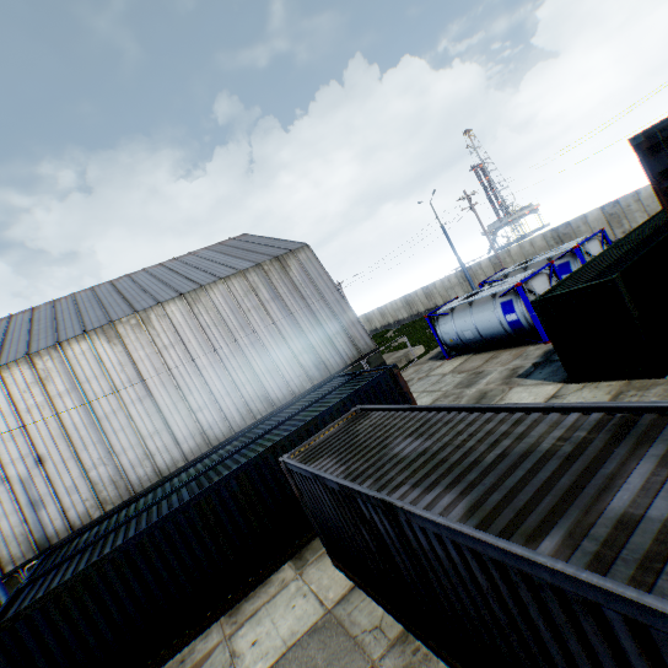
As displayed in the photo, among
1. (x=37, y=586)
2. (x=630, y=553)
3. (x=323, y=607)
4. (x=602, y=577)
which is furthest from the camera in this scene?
(x=37, y=586)

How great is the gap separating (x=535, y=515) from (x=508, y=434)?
1.86 meters

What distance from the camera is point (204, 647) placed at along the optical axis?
9.66 metres

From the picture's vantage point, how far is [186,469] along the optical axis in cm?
1533

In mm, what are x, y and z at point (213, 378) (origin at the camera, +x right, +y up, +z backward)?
(-7455, -2748, -24663)

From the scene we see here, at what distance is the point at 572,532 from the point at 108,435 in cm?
2375

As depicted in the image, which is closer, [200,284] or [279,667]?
[279,667]

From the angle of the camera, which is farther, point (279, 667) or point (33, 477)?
point (33, 477)

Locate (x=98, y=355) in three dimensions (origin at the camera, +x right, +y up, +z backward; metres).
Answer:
(-13.63, -1.22, -23.30)

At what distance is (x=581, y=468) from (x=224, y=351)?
2342 cm

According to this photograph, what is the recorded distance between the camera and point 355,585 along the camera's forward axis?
352 inches

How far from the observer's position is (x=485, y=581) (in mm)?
4088

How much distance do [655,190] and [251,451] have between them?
12.9 m

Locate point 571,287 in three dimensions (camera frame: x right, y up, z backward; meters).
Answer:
(7.32, 1.42, -11.83)

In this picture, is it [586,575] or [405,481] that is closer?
[586,575]

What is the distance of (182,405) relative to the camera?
77.4 ft

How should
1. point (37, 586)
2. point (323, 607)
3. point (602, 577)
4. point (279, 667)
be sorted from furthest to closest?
point (37, 586) → point (323, 607) → point (279, 667) → point (602, 577)

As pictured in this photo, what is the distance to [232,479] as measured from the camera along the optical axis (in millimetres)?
11186

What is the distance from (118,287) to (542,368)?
30.6 m

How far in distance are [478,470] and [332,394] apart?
10.3m

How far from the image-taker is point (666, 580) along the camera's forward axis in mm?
2660

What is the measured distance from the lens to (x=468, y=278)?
95.7 feet

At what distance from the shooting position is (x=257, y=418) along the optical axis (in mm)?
24549
